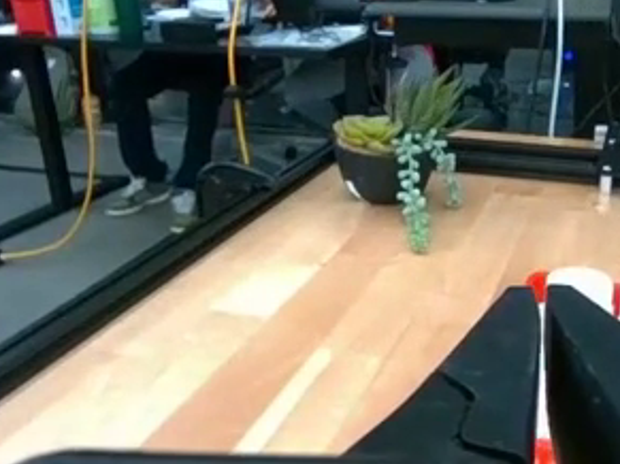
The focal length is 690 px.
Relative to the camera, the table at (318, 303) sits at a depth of 0.51m.
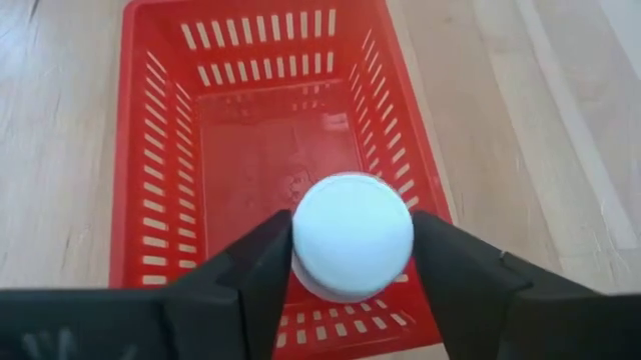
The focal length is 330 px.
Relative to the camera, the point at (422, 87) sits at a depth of 0.19m.
